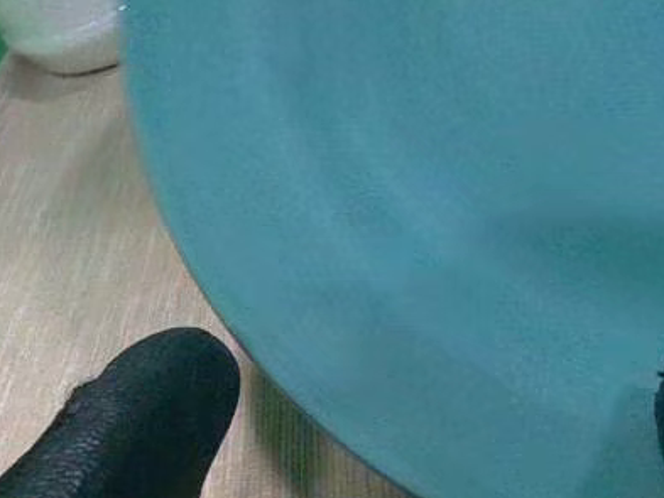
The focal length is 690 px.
**Question:** How far do you reckon pixel column 516, row 323 is from the spot at pixel column 0, row 341? (Unit: mm) Tell me briefly.
**Answer:** About 147 mm, straight-line.

**Question:** please estimate depth for pixel column 615, row 80
(Unit: mm) Answer in a sentence.
**Answer:** It's 130 mm away.

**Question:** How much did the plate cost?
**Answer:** The photo doesn't show what the plate cost, so I can't tell.

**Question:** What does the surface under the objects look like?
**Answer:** It is a light beige or tan surface with a fine streaky texture.

**Question:** Guess how far the spot at pixel column 0, row 341 is from the lens. (Unit: mm) Answer in a sentence.
**Answer:** I'd estimate 195 mm.

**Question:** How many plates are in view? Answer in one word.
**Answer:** One

